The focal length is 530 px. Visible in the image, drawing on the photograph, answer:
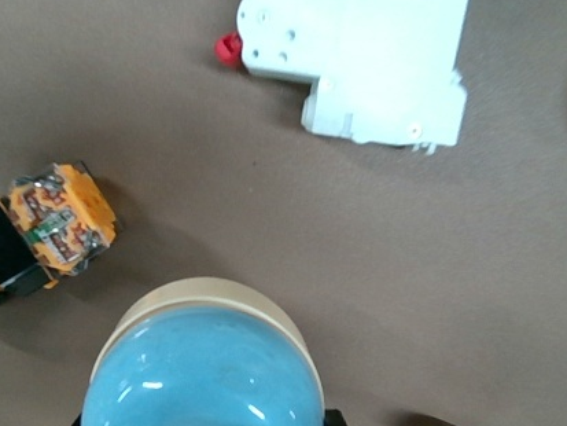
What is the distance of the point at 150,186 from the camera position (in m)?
0.195

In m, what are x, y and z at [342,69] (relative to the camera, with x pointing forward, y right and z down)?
(0.155, 0.017, -0.041)

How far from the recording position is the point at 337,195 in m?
0.197

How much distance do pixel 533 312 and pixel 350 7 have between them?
0.439 feet

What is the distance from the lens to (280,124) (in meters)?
0.192

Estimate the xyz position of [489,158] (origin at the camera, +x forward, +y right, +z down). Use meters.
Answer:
(0.196, 0.073, -0.019)

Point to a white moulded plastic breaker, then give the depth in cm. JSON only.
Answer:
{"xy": [372, 18], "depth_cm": 15.3}

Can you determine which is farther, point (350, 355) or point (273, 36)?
point (350, 355)

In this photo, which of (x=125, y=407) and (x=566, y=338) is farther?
(x=566, y=338)

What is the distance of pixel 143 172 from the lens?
0.636 feet

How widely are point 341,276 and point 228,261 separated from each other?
4.3 centimetres

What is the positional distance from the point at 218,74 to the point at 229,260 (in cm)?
6.8

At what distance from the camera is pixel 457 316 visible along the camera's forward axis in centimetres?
20.7

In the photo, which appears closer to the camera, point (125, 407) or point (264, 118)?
point (125, 407)

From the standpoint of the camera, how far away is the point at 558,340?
0.209m

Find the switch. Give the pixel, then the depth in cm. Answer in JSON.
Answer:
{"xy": [8, 253], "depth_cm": 16.9}

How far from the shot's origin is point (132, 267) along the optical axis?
20.0 centimetres

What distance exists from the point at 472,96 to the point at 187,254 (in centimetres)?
11.7

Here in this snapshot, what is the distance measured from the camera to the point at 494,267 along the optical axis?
0.668 feet
